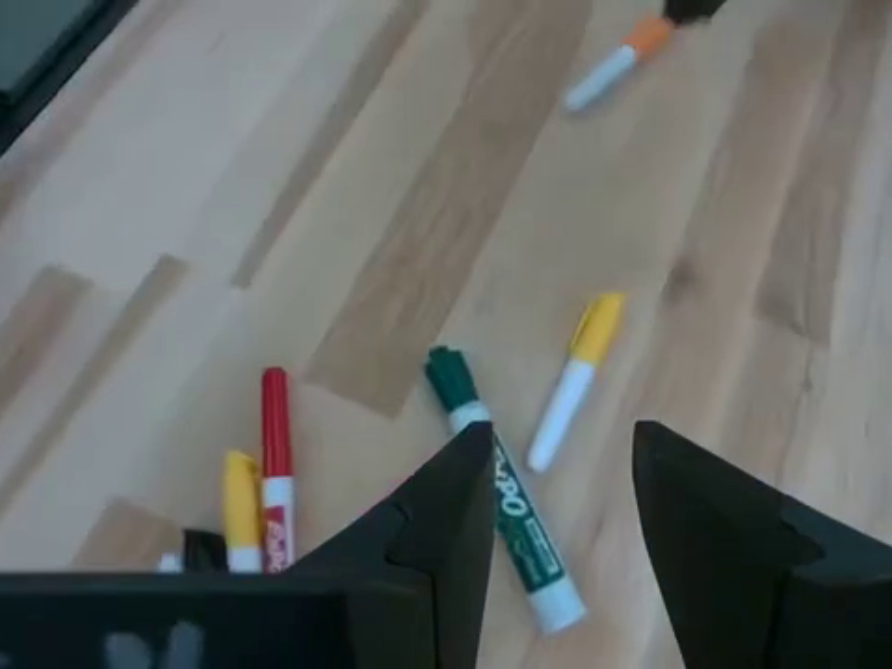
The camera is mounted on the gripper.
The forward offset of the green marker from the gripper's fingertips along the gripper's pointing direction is 82mm.
